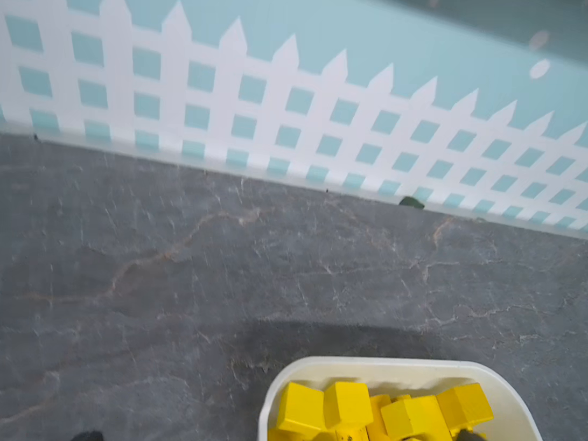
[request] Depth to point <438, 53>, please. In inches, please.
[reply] 17.2 inches
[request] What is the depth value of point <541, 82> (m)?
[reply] 0.480 metres
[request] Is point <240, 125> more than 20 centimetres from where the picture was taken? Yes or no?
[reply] yes
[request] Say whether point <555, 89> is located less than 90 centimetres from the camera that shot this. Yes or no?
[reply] yes
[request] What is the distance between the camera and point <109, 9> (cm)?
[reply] 36.5 centimetres
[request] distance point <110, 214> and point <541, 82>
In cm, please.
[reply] 53.9 centimetres
